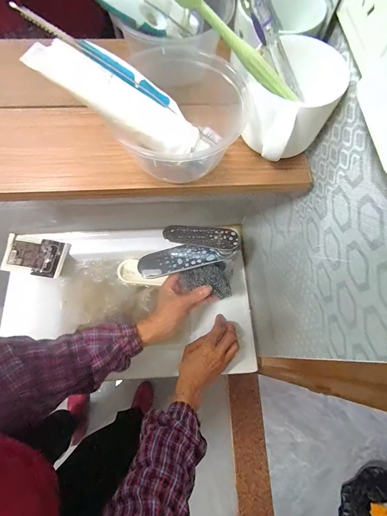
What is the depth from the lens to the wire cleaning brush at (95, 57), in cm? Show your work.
Edge pixels: (9, 2), (180, 111)
Real span across the line of sight ≈ 15.0 cm
Span in the image = √((180 − 9)² + (111 − 2)²) = 203 px
Focal length ≈ 260 px
Distance from the camera = focal length × real span ÷ span in the image = 260 × 15.0 ÷ 203 = 19.2 cm
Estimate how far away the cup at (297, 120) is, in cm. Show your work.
Edge pixels: (290, 35), (290, 157)
Real span across the line of sight ≈ 10.8 cm
Span in the image = 157 − 35 = 122 px
Distance from the camera = focal length × real span ÷ span in the image = 260 × 10.8 ÷ 122 = 23.0 cm
